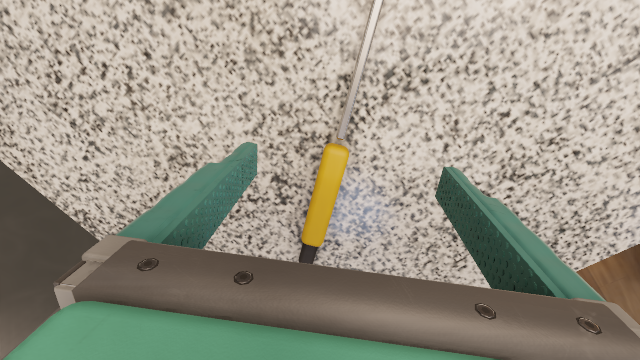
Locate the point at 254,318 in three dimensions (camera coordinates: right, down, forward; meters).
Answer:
(-0.014, 0.029, 0.062)

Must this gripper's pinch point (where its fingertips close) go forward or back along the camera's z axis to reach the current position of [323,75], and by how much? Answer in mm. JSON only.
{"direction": "forward", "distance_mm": 89}

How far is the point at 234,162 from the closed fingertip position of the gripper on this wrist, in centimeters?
7.9

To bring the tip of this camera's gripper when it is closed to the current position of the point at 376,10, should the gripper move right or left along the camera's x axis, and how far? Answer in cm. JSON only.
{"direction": "right", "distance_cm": 3.2}

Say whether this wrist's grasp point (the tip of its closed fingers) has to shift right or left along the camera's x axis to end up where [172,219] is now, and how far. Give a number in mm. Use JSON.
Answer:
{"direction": "left", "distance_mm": 75}

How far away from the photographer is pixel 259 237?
38.2cm

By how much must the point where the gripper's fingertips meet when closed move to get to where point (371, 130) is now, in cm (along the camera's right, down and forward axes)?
(3.6, -4.7, 10.8)

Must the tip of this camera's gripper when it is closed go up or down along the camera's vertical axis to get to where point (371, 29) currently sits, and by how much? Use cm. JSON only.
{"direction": "up", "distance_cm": 13.2}

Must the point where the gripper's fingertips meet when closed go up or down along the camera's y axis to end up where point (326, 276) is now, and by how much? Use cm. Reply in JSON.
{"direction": "down", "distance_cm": 3.2}

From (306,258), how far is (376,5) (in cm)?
28.8

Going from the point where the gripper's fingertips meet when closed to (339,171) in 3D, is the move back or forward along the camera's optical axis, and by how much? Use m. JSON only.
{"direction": "forward", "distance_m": 0.105}

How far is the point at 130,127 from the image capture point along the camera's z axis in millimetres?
335

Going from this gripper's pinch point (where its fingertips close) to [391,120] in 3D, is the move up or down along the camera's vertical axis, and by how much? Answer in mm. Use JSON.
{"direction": "up", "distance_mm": 56}

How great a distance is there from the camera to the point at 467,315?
68mm

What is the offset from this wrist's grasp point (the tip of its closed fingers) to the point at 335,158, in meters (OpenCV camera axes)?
(-0.003, -0.016, 0.099)

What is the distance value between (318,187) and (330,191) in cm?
1.4

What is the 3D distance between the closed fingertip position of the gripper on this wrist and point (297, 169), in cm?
14.0

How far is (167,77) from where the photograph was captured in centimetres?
30.9

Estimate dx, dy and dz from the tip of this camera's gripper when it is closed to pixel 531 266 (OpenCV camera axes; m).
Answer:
(0.057, 0.038, -0.101)
